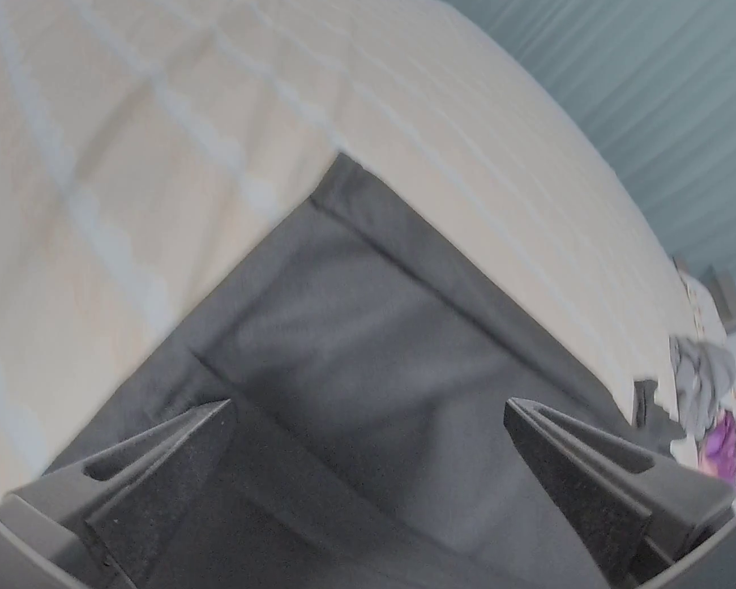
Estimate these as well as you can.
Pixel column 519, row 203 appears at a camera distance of 28.7 centimeters.
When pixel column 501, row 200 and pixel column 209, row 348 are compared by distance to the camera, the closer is pixel column 209, row 348.
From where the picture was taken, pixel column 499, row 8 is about 87.8 centimeters away.
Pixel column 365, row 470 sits 11.8 centimeters from the camera.
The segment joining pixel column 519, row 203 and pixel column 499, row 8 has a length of 138.4 centimeters.
